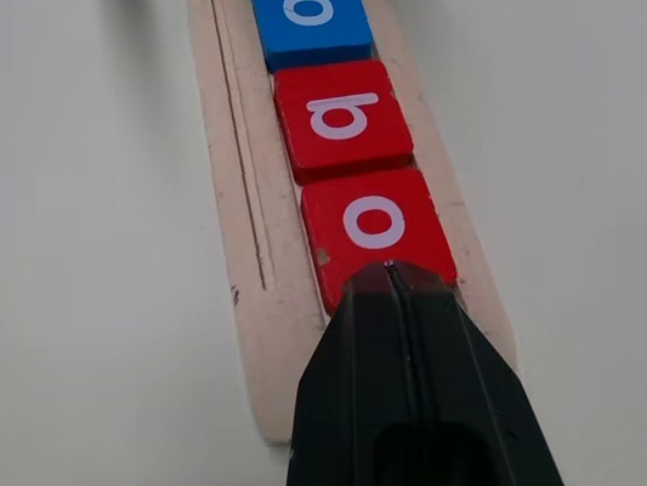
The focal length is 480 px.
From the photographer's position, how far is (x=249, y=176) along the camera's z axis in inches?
4.89

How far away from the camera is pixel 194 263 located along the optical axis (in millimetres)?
123

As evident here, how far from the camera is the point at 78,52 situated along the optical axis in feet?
0.463

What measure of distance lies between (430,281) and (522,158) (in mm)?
80

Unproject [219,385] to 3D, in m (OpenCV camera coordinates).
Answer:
(-0.024, 0.033, 0.113)

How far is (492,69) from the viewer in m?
0.155

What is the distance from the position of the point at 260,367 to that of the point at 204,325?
2.0cm

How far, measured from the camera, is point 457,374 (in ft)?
0.209

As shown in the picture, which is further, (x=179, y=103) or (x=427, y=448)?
(x=179, y=103)

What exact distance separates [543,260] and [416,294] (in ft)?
0.244

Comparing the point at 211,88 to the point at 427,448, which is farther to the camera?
the point at 211,88

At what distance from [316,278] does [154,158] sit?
0.186 ft

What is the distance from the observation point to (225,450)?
0.109 m

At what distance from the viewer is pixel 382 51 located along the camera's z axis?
0.142 metres

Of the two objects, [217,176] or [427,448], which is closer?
[427,448]

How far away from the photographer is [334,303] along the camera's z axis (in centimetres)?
10.8

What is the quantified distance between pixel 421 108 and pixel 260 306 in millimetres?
73

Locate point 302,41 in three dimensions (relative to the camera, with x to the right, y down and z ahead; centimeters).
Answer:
(-0.6, -5.7, 13.4)

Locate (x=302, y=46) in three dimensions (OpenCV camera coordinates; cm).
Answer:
(-0.6, -5.5, 13.3)

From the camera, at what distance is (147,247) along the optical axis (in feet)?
0.404
